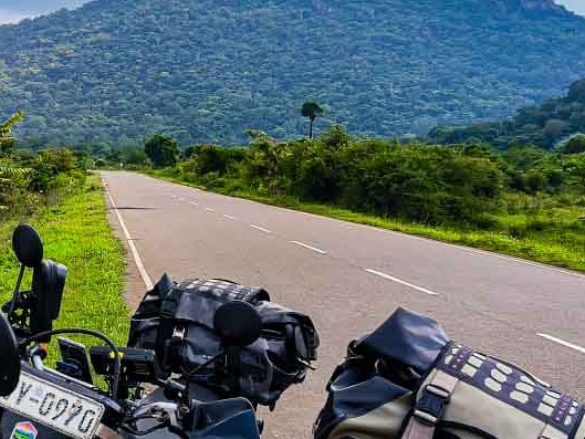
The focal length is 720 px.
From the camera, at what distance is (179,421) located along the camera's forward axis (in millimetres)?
2144

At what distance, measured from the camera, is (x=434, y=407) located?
1939mm

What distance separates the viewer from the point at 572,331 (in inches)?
318

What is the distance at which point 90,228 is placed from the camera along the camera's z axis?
15.5m

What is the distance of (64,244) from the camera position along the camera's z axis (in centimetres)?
1229

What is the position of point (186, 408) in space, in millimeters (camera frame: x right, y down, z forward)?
(-336, 596, 2200)

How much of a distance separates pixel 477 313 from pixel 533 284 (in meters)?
3.13

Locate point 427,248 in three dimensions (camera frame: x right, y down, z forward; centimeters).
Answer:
(279, 65, 1563)

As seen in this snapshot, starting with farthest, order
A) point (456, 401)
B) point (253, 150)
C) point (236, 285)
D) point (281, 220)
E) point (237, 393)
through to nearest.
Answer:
point (253, 150)
point (281, 220)
point (236, 285)
point (237, 393)
point (456, 401)

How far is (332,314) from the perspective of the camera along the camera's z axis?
317 inches

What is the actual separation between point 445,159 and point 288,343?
971 inches

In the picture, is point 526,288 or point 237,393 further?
point 526,288

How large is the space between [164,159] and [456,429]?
256ft

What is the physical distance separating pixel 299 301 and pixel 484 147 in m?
25.4

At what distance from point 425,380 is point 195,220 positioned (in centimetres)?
1744

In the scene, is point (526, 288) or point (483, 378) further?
point (526, 288)

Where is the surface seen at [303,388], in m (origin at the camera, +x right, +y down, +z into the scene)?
(0.07, 1.35, 5.69)

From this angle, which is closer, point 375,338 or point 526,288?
point 375,338

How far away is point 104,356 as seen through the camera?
2740mm

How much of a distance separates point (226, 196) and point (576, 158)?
16177 mm

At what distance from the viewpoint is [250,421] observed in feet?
5.45

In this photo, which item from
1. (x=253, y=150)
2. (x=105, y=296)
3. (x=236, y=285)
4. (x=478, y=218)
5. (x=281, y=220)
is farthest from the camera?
(x=253, y=150)

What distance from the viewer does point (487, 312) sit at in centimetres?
876
